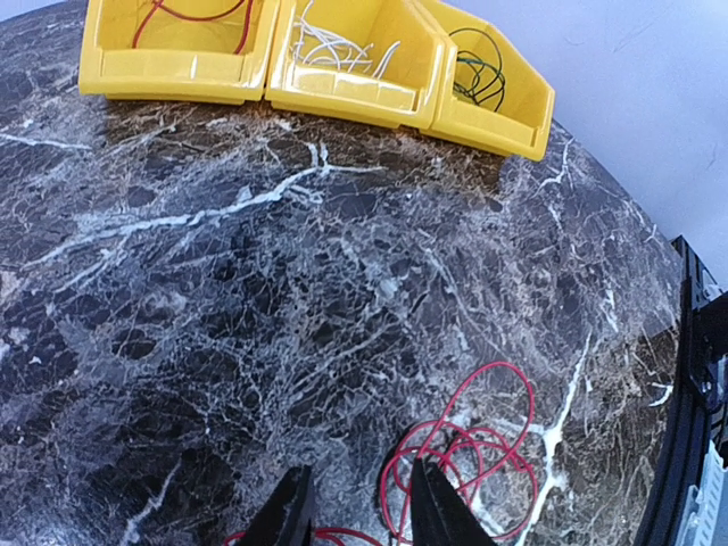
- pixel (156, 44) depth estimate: 25.8 cm
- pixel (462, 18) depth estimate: 33.8 cm
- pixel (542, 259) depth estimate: 27.5 cm
